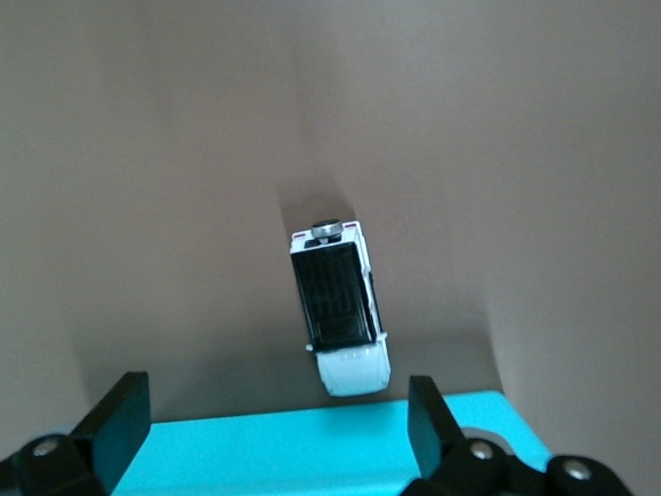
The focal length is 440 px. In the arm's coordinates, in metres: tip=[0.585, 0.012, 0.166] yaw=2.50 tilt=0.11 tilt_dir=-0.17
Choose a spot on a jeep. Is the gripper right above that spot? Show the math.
Jeep: pixel (340, 309)
Going straight down, the gripper lands at: (313, 282)
Offset right in the picture ≈ 0.018 m
Offset up in the picture ≈ -0.018 m
Picture right, in the arm's axes = (cos(yaw), sin(yaw)) = (cos(2.50), sin(2.50)) = (-0.801, 0.598)
Picture up, in the arm's axes = (-sin(yaw), cos(yaw)) = (-0.598, -0.801)
Move = offset right * picture right + offset up * picture up = 0.018 * (-0.801, 0.598) + (-0.018) * (-0.598, -0.801) = (-0.004, 0.025) m
New position = tip + move = (0.585, 0.012) + (-0.004, 0.025) = (0.581, 0.037) m
Distance to move = sqrt((-0.004)^2 + 0.025^2) = 0.025 m
Lined up (within 0.02 m)? 0.025 >= 0.02, so no
